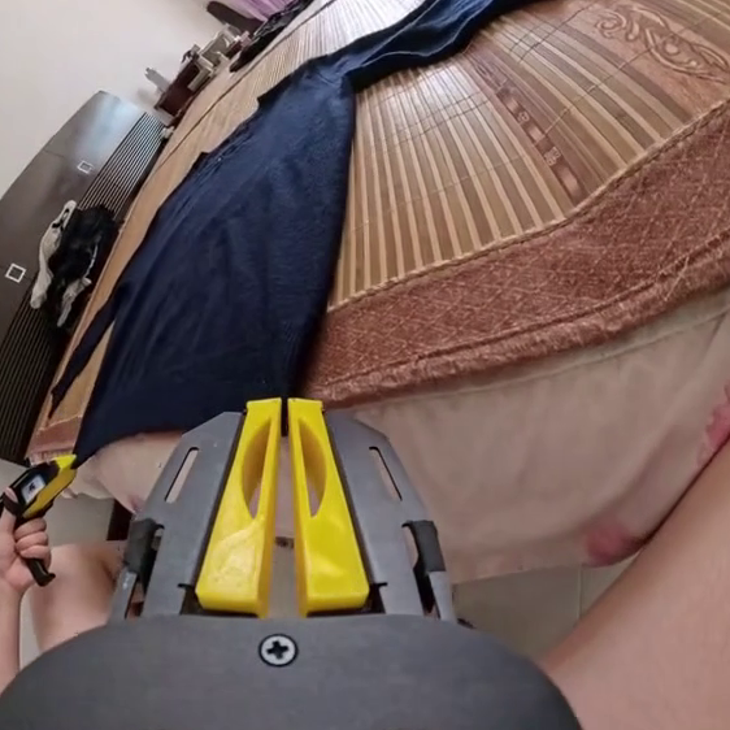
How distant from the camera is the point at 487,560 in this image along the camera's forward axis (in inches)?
8.94

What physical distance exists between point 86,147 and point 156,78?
108.4 centimetres

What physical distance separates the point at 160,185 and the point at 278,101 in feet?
2.288

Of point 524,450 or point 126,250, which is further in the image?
point 126,250

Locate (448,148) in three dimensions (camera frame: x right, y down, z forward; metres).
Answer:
(0.073, -0.167, 0.260)

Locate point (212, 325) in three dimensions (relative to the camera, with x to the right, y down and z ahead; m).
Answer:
(-0.161, -0.043, 0.364)

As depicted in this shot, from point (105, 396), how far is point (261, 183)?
410 mm

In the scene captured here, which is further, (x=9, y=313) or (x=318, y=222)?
(x=9, y=313)

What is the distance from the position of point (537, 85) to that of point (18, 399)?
6.126ft

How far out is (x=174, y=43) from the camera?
241.2 centimetres

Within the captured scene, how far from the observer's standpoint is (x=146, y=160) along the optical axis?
6.311 feet

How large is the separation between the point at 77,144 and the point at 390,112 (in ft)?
7.853

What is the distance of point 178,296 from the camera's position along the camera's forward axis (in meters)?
0.453

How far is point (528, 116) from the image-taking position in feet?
0.704

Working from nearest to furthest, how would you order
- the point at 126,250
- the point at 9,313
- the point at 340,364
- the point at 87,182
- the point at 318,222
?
the point at 340,364, the point at 318,222, the point at 126,250, the point at 9,313, the point at 87,182

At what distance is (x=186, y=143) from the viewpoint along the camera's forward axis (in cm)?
106.9

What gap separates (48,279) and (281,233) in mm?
1304

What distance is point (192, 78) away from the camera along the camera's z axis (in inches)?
80.40

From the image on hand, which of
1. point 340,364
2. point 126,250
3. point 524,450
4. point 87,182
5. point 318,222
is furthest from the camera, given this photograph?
point 87,182

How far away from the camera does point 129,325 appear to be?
544mm

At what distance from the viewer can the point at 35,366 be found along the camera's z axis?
1.184 meters

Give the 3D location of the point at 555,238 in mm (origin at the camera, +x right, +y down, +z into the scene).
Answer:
(104, -66, 180)

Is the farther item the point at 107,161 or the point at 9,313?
the point at 107,161
